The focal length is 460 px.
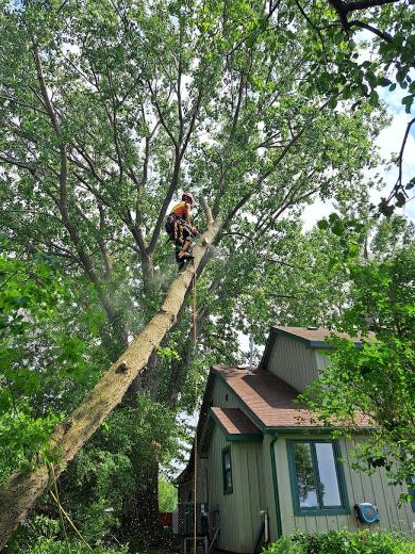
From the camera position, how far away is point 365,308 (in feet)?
18.6

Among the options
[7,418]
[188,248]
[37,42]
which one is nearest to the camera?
[7,418]

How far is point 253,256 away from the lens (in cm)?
1698

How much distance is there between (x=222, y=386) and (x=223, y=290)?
3.75m

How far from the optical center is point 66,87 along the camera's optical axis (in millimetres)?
15875

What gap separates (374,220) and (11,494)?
3.71 meters

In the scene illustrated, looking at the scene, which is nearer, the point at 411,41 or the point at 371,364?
the point at 411,41

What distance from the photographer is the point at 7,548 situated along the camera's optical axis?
6.09 meters

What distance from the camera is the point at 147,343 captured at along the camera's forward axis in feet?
19.4

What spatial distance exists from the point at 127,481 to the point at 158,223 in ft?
27.8

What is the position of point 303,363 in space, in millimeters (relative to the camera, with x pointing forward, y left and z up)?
(14021, -2946, -2653)

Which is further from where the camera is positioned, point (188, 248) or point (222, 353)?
point (222, 353)

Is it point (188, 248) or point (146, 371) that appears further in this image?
point (146, 371)

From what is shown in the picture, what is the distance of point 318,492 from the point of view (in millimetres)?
11085

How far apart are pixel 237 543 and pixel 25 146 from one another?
13365mm

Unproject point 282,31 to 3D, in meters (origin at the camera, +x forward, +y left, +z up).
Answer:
(4.91, -0.79, 2.58)

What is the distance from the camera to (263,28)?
4.28 meters

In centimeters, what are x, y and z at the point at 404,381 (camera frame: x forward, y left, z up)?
(516, -223, -118)

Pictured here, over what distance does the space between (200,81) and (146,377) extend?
9.81 metres

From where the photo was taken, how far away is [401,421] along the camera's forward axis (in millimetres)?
5422

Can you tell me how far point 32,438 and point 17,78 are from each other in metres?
12.8

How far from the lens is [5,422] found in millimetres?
5256

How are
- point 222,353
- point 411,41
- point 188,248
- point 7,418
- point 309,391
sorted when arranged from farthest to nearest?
point 222,353 > point 188,248 > point 309,391 > point 7,418 > point 411,41
